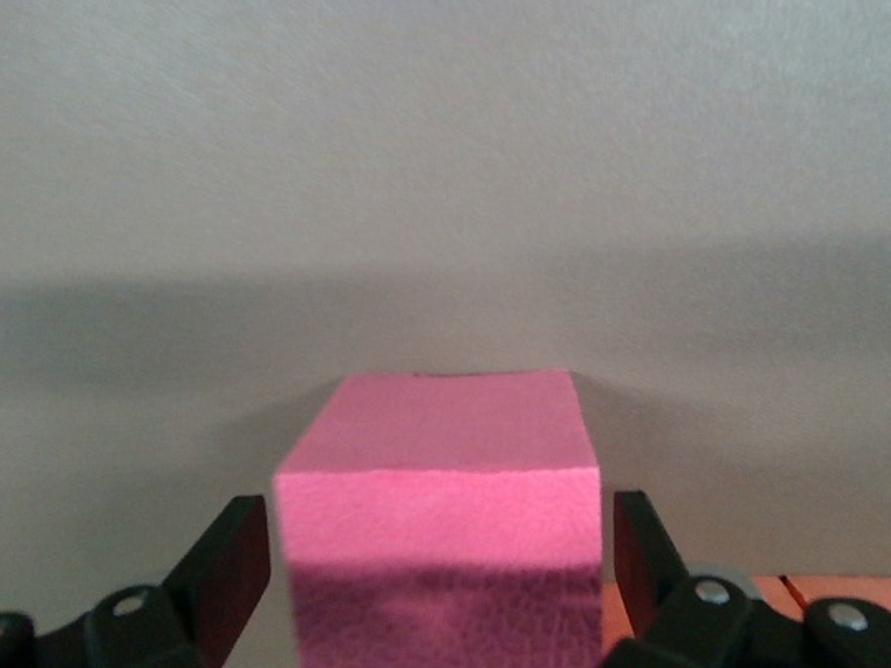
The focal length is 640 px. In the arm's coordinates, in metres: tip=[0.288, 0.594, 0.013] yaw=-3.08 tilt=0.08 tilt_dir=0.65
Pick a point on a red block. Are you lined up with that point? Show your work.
Red block: pixel (434, 511)
Where the gripper would land: (442, 506)
Offset right in the picture: about 0.003 m
Offset up in the picture: about 0.021 m
Picture right, in the arm's axes = (cos(yaw), sin(yaw)) = (cos(-3.08), sin(-3.08)) = (-0.998, -0.062)
Picture up, in the arm's axes = (-sin(yaw), cos(yaw)) = (0.062, -0.998)
Move = offset right * picture right + offset up * picture up = 0.003 * (-0.998, -0.062) + 0.021 * (0.062, -0.998) = (-0.002, -0.021) m
New position = tip + move = (0.288, 0.594) + (-0.002, -0.021) = (0.286, 0.573) m
Distance to move = sqrt((-0.002)^2 + (-0.021)^2) = 0.021 m
Lined up (within 0.02 m)? 0.021 >= 0.02, so no
